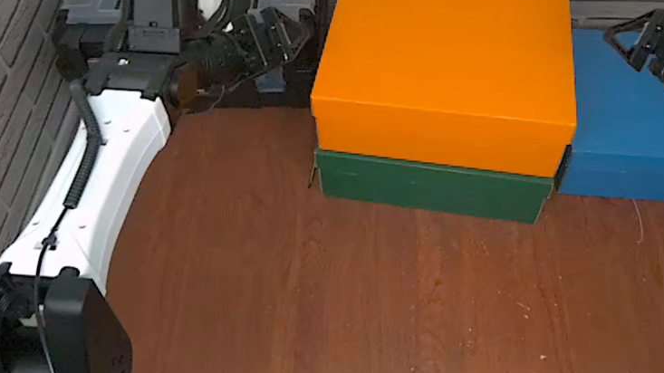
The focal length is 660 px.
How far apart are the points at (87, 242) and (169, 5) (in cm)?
24.7
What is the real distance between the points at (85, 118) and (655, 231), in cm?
80.9
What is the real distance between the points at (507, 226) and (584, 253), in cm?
11.6
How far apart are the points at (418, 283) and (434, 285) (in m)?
0.02
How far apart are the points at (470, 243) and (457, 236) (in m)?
0.03
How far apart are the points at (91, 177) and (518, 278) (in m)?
0.63
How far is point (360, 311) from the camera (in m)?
0.91
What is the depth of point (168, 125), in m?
0.59
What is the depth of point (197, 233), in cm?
98.1
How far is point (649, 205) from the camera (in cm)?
101.2
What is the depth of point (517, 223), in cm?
97.5
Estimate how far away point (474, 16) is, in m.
0.93
